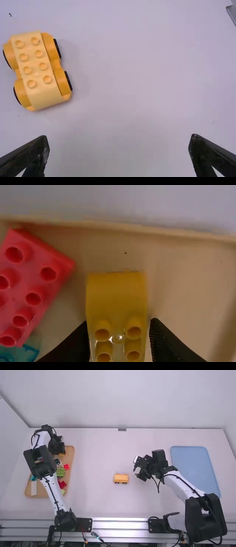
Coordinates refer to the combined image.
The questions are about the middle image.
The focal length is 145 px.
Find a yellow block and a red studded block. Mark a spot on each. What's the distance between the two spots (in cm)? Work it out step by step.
Yellow block: pixel (116, 292), depth ≈ 6.7 cm
Red studded block: pixel (33, 290), depth ≈ 6.8 cm
Offset across the image ≈ 4.0 cm
Depth offset = 6.8 - 6.7 = 0.1 cm
Distance = √(offset across the image² + depth offset²) = √(4.0² + 0.1²) = 4.0 cm
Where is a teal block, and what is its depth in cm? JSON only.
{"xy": [24, 354], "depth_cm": 9.5}
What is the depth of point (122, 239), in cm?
7.3
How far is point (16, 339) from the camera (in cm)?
7.7
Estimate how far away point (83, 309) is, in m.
0.089
